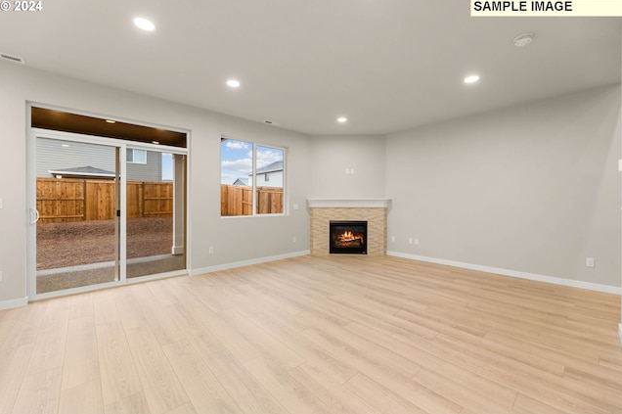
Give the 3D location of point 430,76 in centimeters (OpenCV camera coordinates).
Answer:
(149, -161, 314)

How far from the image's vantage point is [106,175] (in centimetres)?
358

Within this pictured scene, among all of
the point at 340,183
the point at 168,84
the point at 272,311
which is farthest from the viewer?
the point at 340,183

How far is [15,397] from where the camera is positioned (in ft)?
5.08

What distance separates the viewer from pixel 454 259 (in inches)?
188

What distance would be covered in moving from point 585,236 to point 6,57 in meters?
7.42

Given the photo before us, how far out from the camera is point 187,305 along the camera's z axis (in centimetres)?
295

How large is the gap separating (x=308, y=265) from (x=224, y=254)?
5.10 feet

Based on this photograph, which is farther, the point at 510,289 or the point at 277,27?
the point at 510,289

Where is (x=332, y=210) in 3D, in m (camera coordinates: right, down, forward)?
(0.49, 0.09, 5.87)

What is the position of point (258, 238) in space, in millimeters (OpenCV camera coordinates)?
(-1046, 626, 5064)

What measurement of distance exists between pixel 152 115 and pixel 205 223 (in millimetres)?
1843

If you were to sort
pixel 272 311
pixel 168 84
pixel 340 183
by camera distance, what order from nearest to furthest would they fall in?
pixel 272 311 < pixel 168 84 < pixel 340 183

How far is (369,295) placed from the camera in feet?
10.8

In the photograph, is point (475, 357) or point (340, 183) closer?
point (475, 357)

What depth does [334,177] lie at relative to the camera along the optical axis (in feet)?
19.8

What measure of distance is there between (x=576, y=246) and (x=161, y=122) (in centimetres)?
634

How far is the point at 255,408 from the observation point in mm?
1474

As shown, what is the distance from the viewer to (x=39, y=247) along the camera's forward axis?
3.17m

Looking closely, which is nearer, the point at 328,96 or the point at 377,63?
the point at 377,63

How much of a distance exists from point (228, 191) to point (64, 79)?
8.41 ft

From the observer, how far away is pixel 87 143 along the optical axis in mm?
3415

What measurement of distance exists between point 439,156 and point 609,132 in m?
2.18
